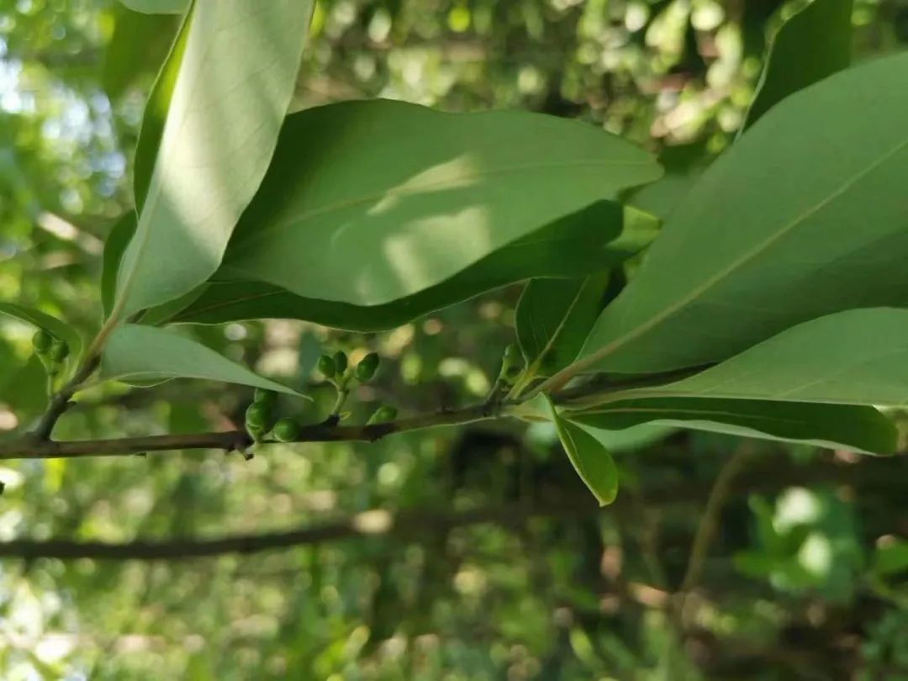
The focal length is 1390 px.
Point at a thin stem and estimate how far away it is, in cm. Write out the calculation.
Location: (63, 400)
Edges: (34, 440), (95, 355)
Span in pixels = sqrt((95 - 34)^2 + (440 - 355)^2) = 105 px
Physical span: about 1.8 cm
Distance from the camera = focal length * physical span / span in pixels = 1390 * 1.8 / 105 = 23.8 cm
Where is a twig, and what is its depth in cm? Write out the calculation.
Location: (714, 514)
Edges: (683, 593), (746, 442)
Span in pixels = sqrt((746 - 683)^2 + (593 - 442)^2) = 164 px
Physical span: about 6.3 cm
Distance from the camera = focal length * physical span / span in pixels = 1390 * 6.3 / 164 = 53.4 cm
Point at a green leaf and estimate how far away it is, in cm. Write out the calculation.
Location: (495, 271)
Edges: (150, 318), (655, 234)
Span in pixels = sqrt((655 - 150)^2 + (318 - 234)^2) = 512 px
Physical span: about 8.8 cm
Distance from the camera = focal length * physical span / span in pixels = 1390 * 8.8 / 512 = 23.9 cm
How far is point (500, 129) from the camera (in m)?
0.216
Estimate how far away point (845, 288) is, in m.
0.225
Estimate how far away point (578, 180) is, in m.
0.212
